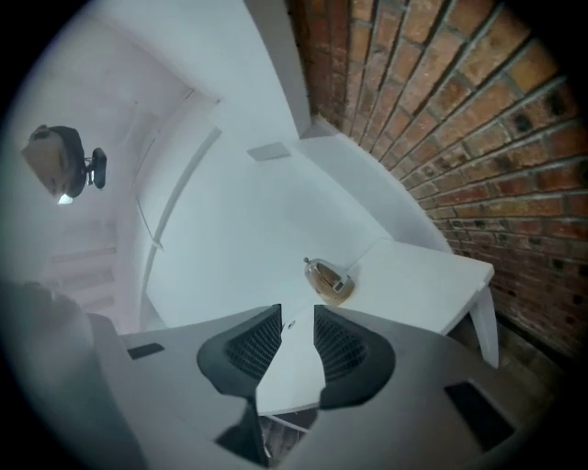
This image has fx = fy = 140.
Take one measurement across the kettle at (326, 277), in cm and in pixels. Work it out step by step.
Actual span ≈ 12.9 cm
Edges: (314, 290), (335, 268)
Apparent span = √((335 − 314)² + (290 − 268)²) = 30 px
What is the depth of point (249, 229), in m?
0.859
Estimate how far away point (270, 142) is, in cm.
63.4
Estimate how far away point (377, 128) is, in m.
0.357
